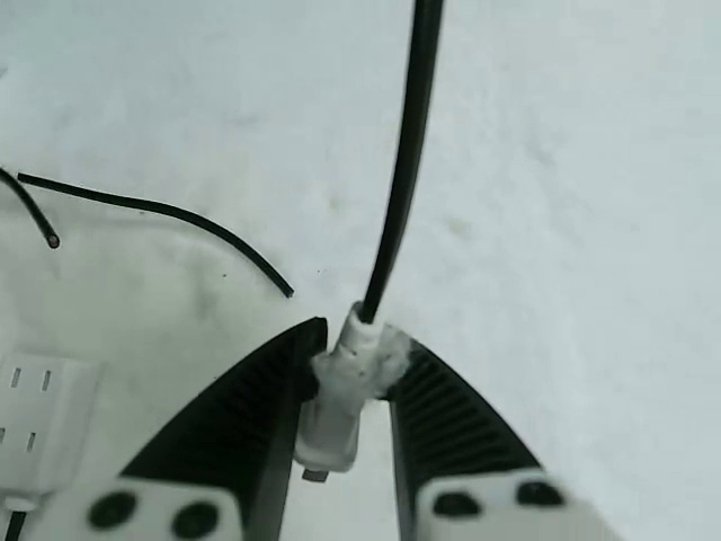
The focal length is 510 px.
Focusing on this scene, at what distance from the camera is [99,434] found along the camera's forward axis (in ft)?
0.675

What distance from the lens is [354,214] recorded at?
22.5 centimetres

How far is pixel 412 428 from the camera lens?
0.098 m

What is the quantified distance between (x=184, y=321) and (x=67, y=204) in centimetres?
7.9

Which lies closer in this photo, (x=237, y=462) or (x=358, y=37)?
(x=237, y=462)

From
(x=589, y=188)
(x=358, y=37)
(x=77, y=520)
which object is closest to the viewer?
(x=77, y=520)

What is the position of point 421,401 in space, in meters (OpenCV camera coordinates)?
(0.014, 0.029, 0.106)

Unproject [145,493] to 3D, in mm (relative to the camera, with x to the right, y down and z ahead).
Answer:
(-30, 33, 75)

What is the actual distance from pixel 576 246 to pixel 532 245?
0.018 m

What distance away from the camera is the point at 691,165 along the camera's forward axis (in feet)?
0.724

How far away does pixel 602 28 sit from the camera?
24.1cm

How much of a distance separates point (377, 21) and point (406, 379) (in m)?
0.197

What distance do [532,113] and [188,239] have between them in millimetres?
164

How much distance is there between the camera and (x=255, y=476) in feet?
0.273

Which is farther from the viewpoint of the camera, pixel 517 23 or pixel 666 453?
pixel 517 23

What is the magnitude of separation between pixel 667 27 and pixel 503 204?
0.393 ft

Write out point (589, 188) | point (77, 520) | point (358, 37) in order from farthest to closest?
point (358, 37) > point (589, 188) > point (77, 520)

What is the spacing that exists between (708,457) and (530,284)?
89 mm

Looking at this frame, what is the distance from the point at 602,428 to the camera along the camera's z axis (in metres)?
0.195

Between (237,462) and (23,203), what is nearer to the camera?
(237,462)

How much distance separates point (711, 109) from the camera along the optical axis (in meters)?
0.227

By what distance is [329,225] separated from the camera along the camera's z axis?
0.224 m

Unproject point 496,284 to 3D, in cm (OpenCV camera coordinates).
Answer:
(5.9, 0.9, 21.2)
